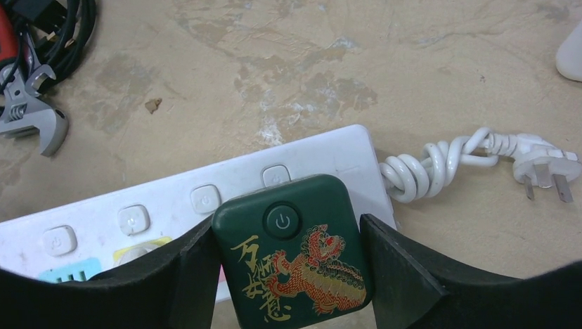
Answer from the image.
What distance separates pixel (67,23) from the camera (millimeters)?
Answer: Looks like 328 mm.
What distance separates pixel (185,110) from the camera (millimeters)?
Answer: Looks like 280 mm.
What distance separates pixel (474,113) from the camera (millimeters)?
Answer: Looks like 218 mm.
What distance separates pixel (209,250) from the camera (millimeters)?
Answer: Looks like 115 mm.
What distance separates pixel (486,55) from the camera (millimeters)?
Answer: Looks like 230 mm.
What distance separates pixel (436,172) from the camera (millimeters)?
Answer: Looks like 188 mm.
